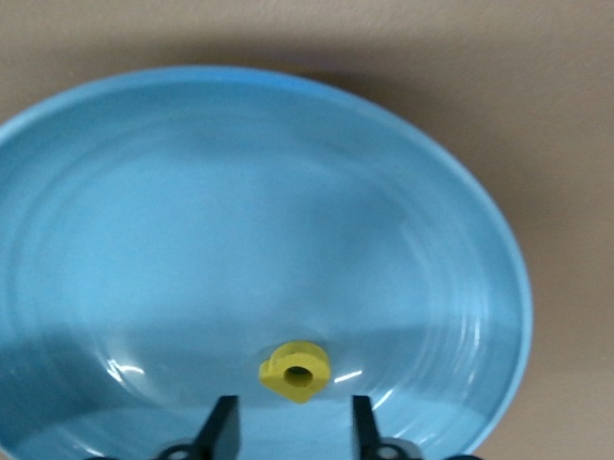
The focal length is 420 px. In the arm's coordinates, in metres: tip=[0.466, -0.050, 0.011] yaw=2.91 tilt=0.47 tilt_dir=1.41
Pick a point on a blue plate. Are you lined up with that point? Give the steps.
Blue plate: at (103, 193)
Where the gripper would land: (294, 394)
Error right in the image ≈ -0.055 m
Error up in the image ≈ 0.091 m
Image right, in the arm's axes = (cos(yaw), sin(yaw)) = (cos(2.91), sin(2.91)) = (-0.973, 0.230)
Image up, in the arm's axes = (-sin(yaw), cos(yaw)) = (-0.230, -0.973)
Move = error right · image right + error up · image up = -0.055 · (-0.973, 0.230) + 0.091 · (-0.230, -0.973) = (0.033, -0.101) m
Goal = tip + move = (0.466, -0.050) + (0.033, -0.101) = (0.499, -0.151) m
Length of the move = √(0.033² + (-0.101)²) = 0.106 m
Lined up (within 0.02 m)? 0.106 ≥ 0.02, so no
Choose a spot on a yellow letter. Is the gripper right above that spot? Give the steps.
Yellow letter: at (293, 371)
Where the gripper would land: (294, 394)
Error right in the image ≈ 0.000 m
Error up in the image ≈ 0.016 m
Image right, in the arm's axes = (cos(yaw), sin(yaw)) = (cos(2.91), sin(2.91)) = (-0.973, 0.230)
Image up, in the arm's axes = (-sin(yaw), cos(yaw)) = (-0.230, -0.973)
Move = error right · image right + error up · image up = 0.000 · (-0.973, 0.230) + 0.016 · (-0.230, -0.973) = (-0.004, -0.016) m
Goal = tip + move = (0.466, -0.050) + (-0.004, -0.016) = (0.462, -0.066) m
Length of the move = √((-0.004)² + (-0.016)²) = 0.016 m
Lined up (within 0.02 m)? 0.016 < 0.02, so yes
